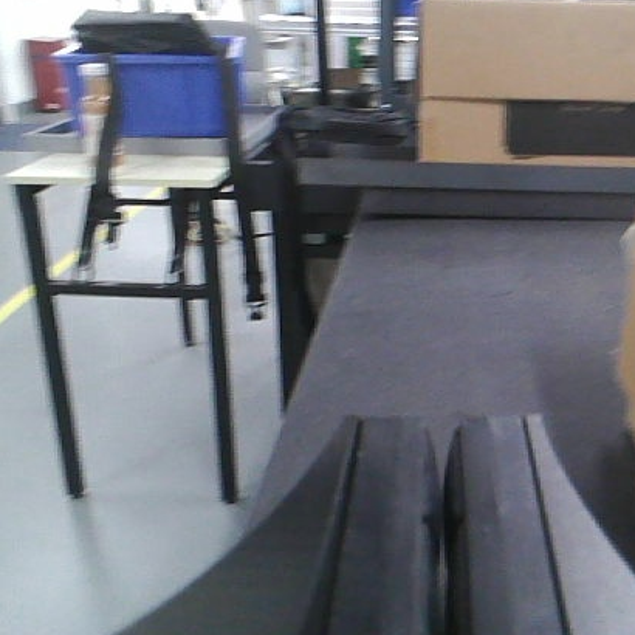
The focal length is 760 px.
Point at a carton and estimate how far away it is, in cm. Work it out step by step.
Position in the image: (610, 84)
Opposite edges: (590, 164), (594, 0)
Span in pixels = sqrt((594 - 590)^2 + (164 - 0)^2) = 164 px
Actual span ≈ 22.5 cm
Distance from the camera = focal length * actual span / span in pixels = 760 * 22.5 / 164 = 104.3 cm
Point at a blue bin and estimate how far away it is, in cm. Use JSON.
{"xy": [171, 93], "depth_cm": 159.0}
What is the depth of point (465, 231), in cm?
106.7
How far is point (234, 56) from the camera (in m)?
1.490
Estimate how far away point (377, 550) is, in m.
0.077
